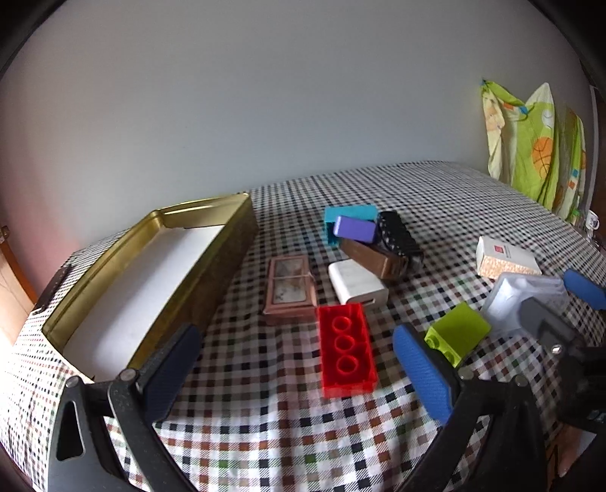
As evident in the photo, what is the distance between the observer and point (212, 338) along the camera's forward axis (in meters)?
0.156

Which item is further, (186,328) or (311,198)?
(311,198)

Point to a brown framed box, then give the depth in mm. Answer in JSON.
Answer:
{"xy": [290, 290], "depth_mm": 167}

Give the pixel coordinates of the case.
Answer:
[527,291]

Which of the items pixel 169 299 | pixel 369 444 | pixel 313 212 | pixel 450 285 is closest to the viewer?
pixel 369 444

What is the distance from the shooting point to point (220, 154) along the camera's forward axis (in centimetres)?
39.5

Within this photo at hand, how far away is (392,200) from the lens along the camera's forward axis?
0.313 metres

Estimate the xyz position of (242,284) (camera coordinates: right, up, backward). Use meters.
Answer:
(-0.049, -0.025, -0.204)

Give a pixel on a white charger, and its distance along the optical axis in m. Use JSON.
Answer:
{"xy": [358, 281], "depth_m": 0.158}

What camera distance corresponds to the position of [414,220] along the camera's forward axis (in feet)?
0.846

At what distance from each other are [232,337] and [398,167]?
48.1 centimetres

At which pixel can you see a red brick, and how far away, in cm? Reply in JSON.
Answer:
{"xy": [347, 350], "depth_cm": 11.2}

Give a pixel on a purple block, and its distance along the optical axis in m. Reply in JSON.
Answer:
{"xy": [356, 229], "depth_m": 0.185}

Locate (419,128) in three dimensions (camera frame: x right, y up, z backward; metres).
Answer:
(0.277, 0.289, -0.406)

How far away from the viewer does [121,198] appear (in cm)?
39.3

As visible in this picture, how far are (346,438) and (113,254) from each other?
317 millimetres

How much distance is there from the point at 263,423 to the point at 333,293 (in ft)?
0.360

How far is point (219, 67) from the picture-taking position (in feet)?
0.973

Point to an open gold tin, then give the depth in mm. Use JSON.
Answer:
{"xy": [152, 284], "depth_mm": 213}

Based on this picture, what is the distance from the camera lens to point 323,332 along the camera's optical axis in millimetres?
125

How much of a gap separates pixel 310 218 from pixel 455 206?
0.223 metres

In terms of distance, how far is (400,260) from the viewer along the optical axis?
146mm

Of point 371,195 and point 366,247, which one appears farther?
point 371,195
